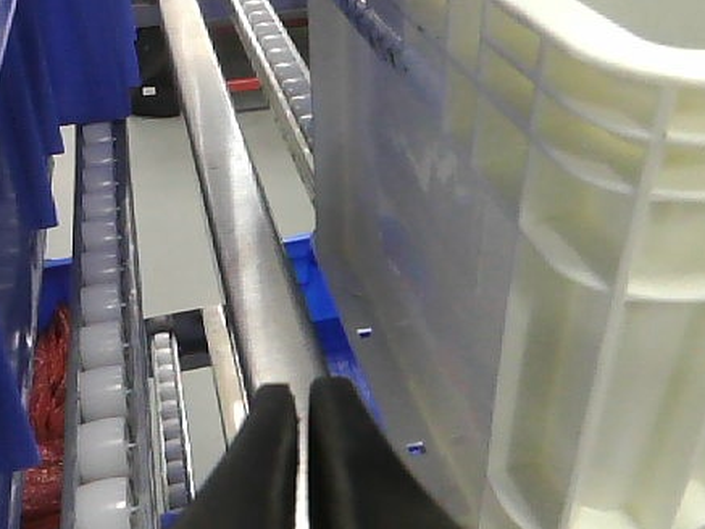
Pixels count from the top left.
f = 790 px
Q1. Give me the range from the camera to the spot at pixel column 560, row 247.
A1. Its depth is about 8.0 inches.

Q2. The white bin at column 581, row 289 or the metal rail at column 231, row 207, farther from camera?
A2. That would be the metal rail.

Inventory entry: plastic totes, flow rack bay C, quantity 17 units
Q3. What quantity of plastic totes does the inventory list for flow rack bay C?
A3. The inventory lists 17 units of plastic totes for flow rack bay C.

Q4. I want to know how far the roller track at column 105, row 416 is from the camera.
A4. I'd say 15.1 inches.

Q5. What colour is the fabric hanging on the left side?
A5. The fabric on the left is blue.

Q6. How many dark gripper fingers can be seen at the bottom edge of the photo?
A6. There are two dark gripper fingers at the bottom edge.

Q7. How far is the white bin at column 581, row 289 located from the spot at pixel column 586, row 97?
A7. Just about 1.9 inches.

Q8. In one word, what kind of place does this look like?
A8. Warehouse

